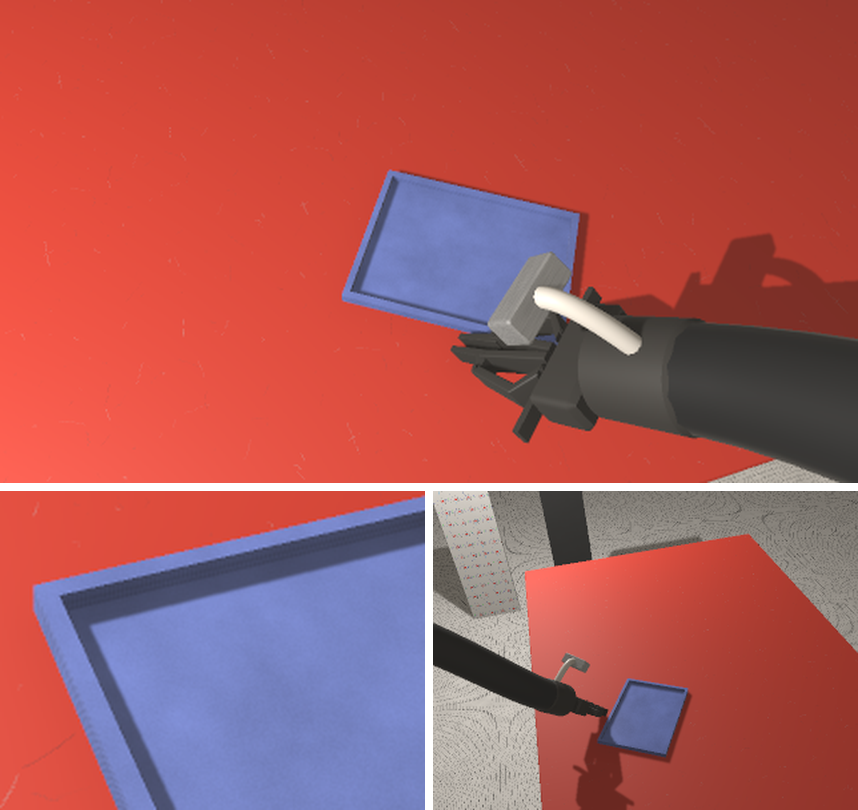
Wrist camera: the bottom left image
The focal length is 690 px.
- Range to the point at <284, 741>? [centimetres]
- I'd say 21.0 cm.
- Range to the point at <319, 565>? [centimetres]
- I'd say 26.0 cm.
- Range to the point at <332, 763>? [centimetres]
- I'd say 20.9 cm.
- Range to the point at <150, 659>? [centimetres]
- I'd say 21.9 cm.
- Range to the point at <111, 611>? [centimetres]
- I'd say 22.8 cm.
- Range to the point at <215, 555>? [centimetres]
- I'd say 24.1 cm.
